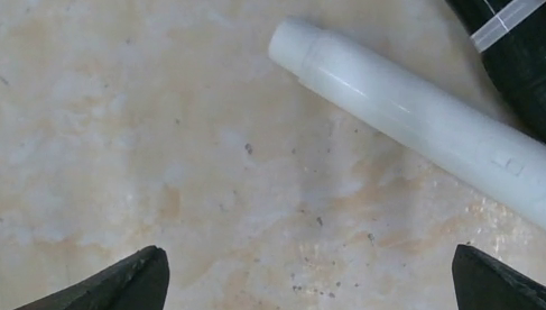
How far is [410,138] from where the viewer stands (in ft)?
0.748

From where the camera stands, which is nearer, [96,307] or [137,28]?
[96,307]

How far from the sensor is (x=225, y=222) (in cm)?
27.9

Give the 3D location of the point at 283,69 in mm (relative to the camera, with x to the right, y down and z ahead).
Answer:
(6, -46, 269)

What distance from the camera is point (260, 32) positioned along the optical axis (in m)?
0.271

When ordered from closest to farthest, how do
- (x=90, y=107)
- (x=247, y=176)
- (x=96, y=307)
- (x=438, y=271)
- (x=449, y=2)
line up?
(x=96, y=307)
(x=449, y=2)
(x=438, y=271)
(x=247, y=176)
(x=90, y=107)

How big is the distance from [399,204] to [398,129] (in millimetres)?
47

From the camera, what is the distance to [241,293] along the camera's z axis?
27.8 cm

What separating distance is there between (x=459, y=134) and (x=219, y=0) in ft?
0.489

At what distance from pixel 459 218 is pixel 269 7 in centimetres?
15.2

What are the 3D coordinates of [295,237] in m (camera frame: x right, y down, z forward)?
(0.013, 0.046, 0.270)

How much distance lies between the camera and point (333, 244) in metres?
0.265

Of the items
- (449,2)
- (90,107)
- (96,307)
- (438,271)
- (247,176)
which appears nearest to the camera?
(96,307)

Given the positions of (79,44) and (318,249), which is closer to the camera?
(318,249)

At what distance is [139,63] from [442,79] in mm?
169

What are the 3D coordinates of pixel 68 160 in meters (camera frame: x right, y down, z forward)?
(-0.120, 0.004, 0.302)

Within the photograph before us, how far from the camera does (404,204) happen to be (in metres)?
0.255

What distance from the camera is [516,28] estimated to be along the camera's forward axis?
0.660 feet

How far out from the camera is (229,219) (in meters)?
0.279

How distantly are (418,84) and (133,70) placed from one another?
16.2 cm

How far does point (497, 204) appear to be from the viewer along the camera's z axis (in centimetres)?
24.3

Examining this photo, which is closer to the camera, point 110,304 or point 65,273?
point 110,304

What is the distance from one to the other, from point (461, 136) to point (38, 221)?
0.251 meters
